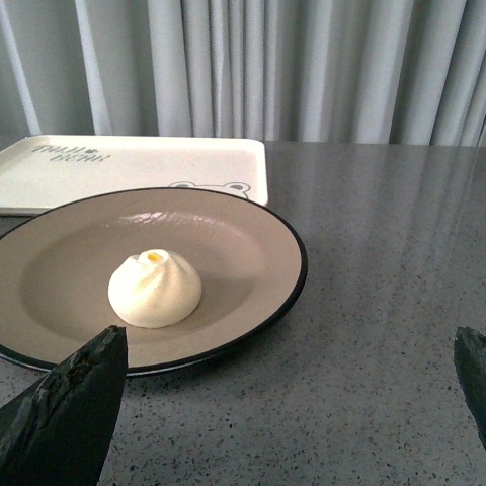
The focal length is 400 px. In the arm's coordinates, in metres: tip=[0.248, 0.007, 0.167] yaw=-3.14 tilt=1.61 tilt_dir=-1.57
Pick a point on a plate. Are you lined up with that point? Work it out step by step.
Plate: pixel (33, 303)
Going straight down, the gripper lands: below the image
Error right in the image ~ -0.149 m
Error up in the image ~ 0.132 m
Image right, in the arm's axes = (cos(yaw), sin(yaw)) = (cos(-3.14), sin(-3.14)) = (-1.000, -0.002)
Image up, in the arm's axes = (-sin(yaw), cos(yaw)) = (0.002, -1.000)
Move = error right * image right + error up * image up = -0.149 * (-1.000, -0.002) + 0.132 * (0.002, -1.000) = (0.149, -0.132) m
Goal = tip + move = (0.248, 0.007) + (0.149, -0.132) = (0.397, -0.125) m
Length of the move = sqrt(0.149**2 + (-0.132)**2) = 0.199 m
Lined up (within 0.02 m)? 0.199 >= 0.02, so no
